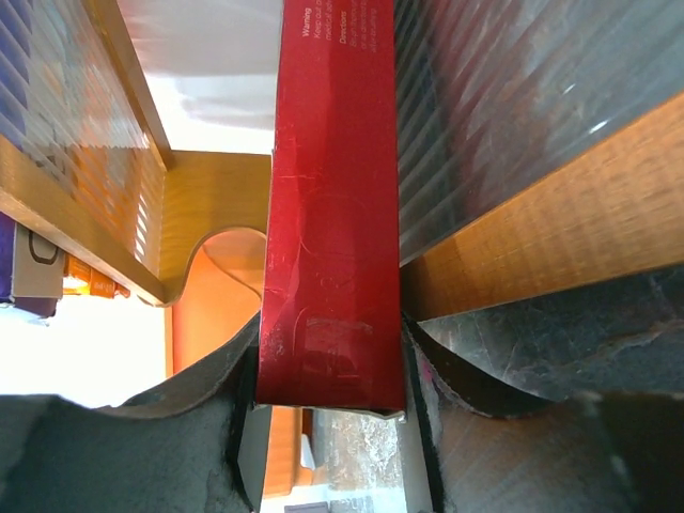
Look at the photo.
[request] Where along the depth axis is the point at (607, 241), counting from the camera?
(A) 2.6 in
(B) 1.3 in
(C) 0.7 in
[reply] A
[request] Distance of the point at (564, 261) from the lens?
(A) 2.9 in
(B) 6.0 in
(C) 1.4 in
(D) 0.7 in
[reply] A
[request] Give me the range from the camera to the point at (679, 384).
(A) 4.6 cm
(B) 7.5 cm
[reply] B
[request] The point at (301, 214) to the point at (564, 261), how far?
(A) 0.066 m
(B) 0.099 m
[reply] A
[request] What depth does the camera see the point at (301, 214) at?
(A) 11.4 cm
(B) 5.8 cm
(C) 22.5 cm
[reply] A
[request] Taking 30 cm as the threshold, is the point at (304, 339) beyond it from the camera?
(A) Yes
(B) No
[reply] B
